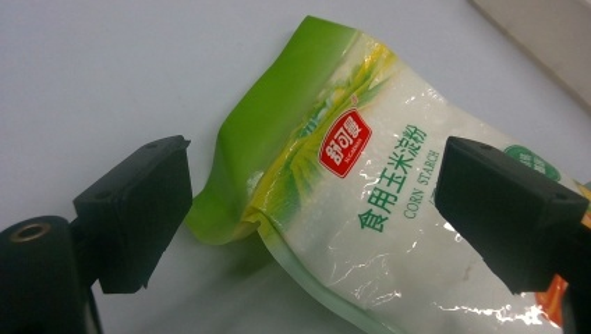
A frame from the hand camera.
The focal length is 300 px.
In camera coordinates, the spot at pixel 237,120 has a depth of 5.6 in.
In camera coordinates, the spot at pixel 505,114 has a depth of 8.5 in.
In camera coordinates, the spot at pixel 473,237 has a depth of 3.3 in.
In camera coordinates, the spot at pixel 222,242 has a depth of 4.5 in.
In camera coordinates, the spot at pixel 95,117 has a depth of 5.5 in.
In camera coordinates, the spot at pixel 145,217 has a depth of 2.9 in.
